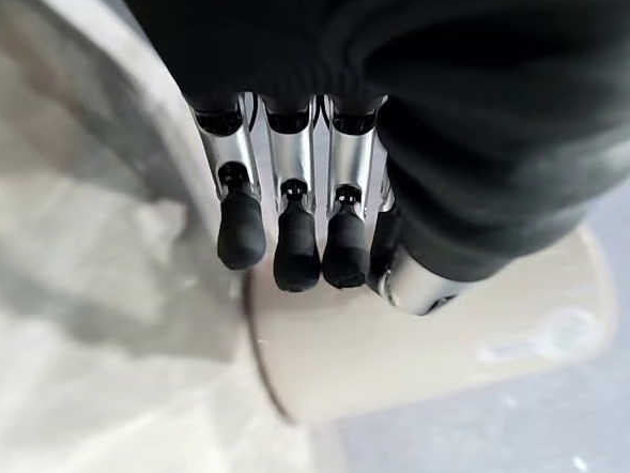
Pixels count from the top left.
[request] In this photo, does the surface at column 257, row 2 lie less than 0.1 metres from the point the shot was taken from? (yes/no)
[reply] yes
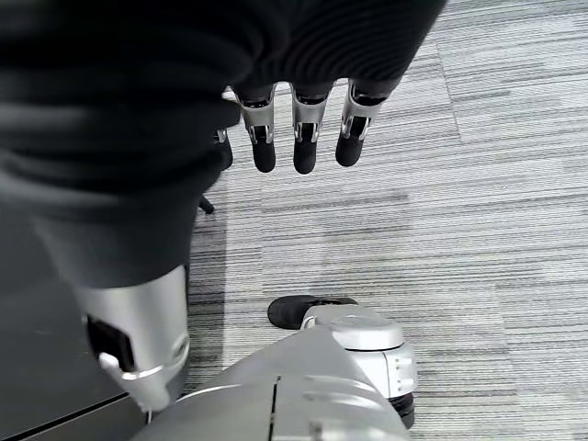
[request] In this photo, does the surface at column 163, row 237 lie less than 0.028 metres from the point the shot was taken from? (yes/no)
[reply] no
